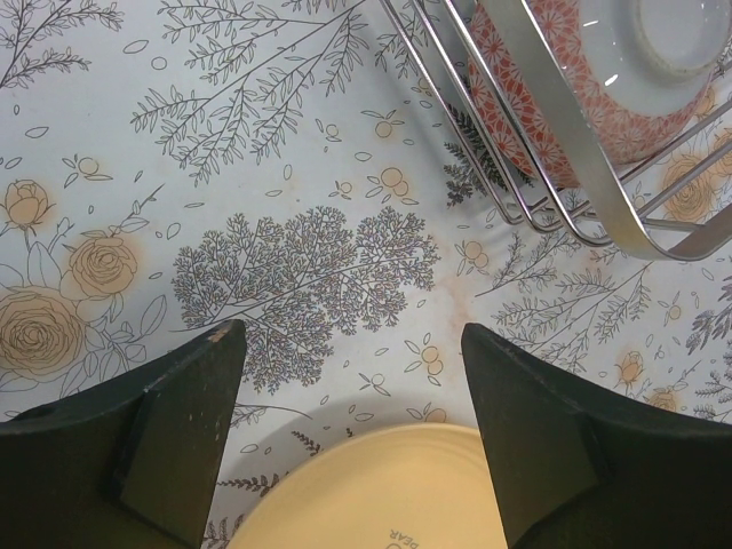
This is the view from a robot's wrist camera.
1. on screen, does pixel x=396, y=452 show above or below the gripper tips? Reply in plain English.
Pixel x=396, y=452 appears below the gripper tips in the picture.
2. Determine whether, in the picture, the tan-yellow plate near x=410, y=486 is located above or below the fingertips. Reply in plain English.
The tan-yellow plate near x=410, y=486 appears below the fingertips in the picture.
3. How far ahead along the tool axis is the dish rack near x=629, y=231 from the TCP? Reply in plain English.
The approach-axis offset between the TCP and the dish rack near x=629, y=231 is 1.6 centimetres.
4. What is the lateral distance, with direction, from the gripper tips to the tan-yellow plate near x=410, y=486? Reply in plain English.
Relative to the jaws, the side-to-side position of the tan-yellow plate near x=410, y=486 is 3.0 centimetres to the right.
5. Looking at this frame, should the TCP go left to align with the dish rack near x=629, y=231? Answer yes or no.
No
